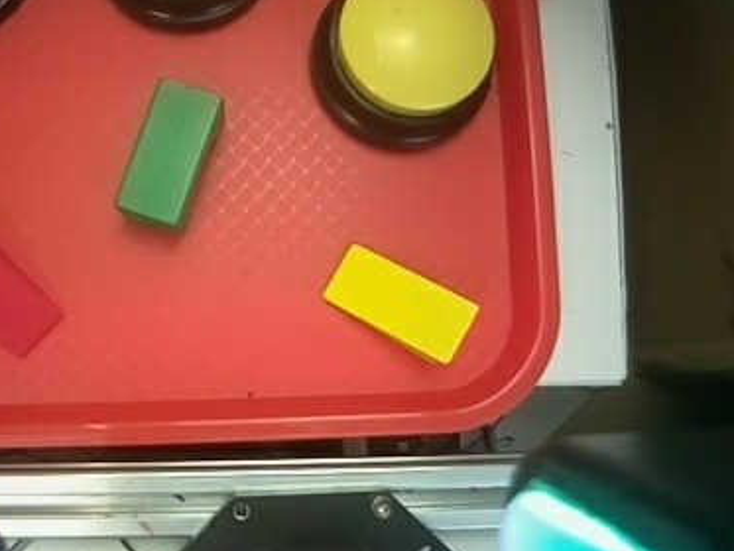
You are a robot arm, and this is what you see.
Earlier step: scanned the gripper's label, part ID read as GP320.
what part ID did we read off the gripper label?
The gripper label's part ID was GP320.
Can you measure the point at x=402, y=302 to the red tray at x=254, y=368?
7.5 centimeters
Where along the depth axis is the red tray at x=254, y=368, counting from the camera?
29.9 centimeters
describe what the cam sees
A red tray holds green, yellow and red blocks along with a yellow dome button on a black base, with a metal rail below the tray.
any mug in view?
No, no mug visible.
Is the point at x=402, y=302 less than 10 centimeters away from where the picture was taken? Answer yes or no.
No
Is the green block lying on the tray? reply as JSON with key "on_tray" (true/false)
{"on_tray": true}
